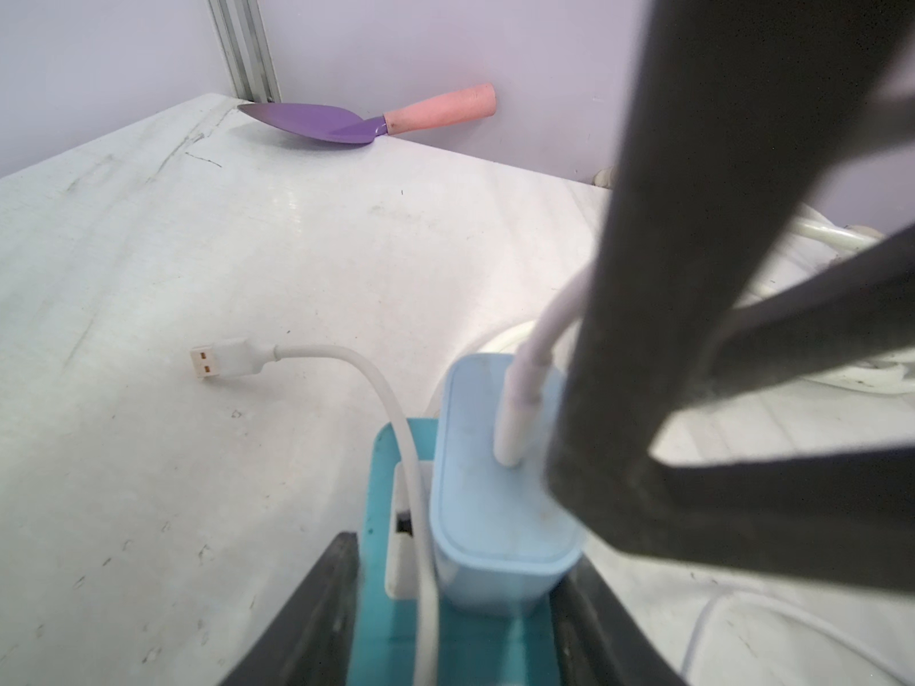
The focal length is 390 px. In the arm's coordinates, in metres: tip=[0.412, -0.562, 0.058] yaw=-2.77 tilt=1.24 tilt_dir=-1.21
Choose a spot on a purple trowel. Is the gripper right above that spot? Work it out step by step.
Purple trowel: at (323, 122)
Spot straight below the gripper: (456, 597)
Offset right in the picture ≈ -0.112 m
Offset up in the picture ≈ 0.310 m
Picture right, in the arm's axes = (cos(yaw), sin(yaw)) = (cos(-2.77), sin(-2.77)) = (-0.932, -0.363)
Picture up, in the arm's axes = (-sin(yaw), cos(yaw)) = (0.363, -0.932)
Move = offset right · picture right + offset up · picture up = -0.112 · (-0.932, -0.363) + 0.310 · (0.363, -0.932) = (0.217, -0.248) m
New position = tip + move = (0.412, -0.562) + (0.217, -0.248) = (0.629, -0.810) m
Length of the move = √(0.217² + (-0.248)²) = 0.330 m
Lined up (within 0.02 m)? 0.330 ≥ 0.02, so no
